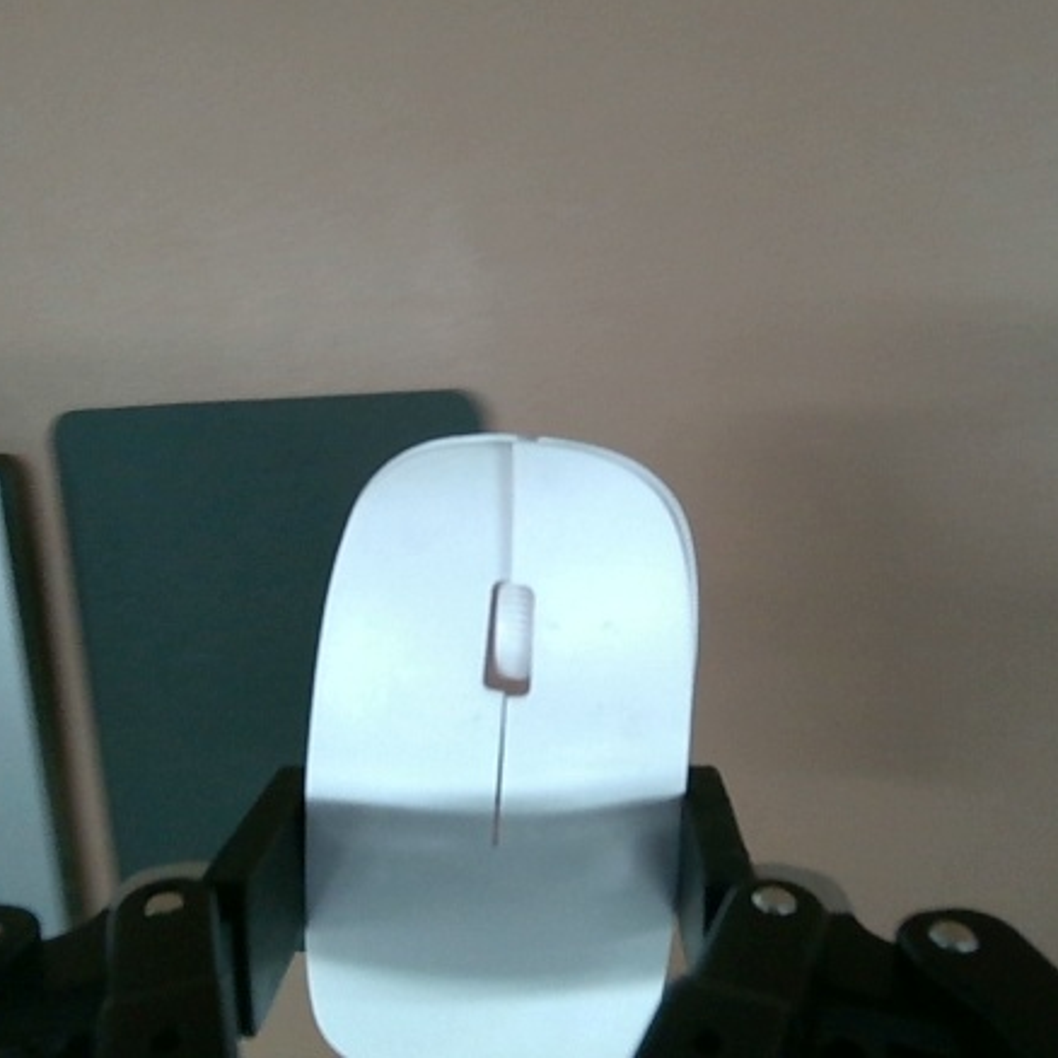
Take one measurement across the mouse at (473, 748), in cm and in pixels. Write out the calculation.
Physical size ≈ 5.8 cm
Opposite edges: (311, 736), (686, 765)
Size in the image = √((686 − 311)² + (765 − 736)²) = 376 px
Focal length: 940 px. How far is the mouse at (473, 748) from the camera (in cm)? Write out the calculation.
Depth = focal length × physical size / size in the image = 940 × 5.8 / 376 = 14.5 cm
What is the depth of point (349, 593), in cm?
14.3
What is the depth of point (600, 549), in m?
0.14
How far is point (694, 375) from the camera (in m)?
0.29
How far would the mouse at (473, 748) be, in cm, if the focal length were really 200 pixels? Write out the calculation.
Depth = focal length × physical size / size in the image = 200 × 5.8 / 376 = 3.1 cm
